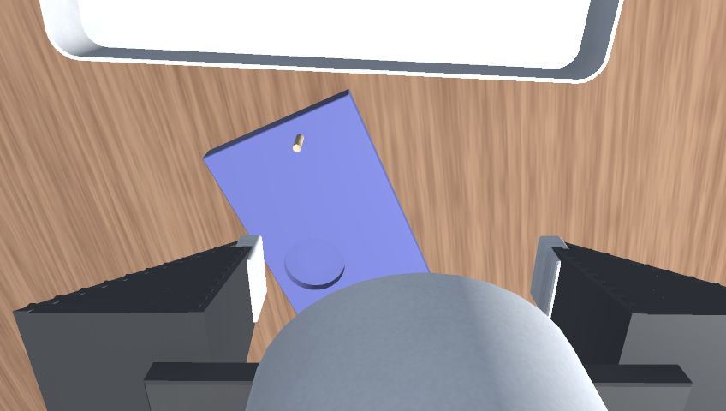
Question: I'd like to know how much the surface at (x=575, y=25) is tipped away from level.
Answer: 0°

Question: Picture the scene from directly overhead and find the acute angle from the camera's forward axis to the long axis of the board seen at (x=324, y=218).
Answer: 21°

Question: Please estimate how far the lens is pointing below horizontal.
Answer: 65°

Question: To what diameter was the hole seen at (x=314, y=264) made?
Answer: 0.04 m

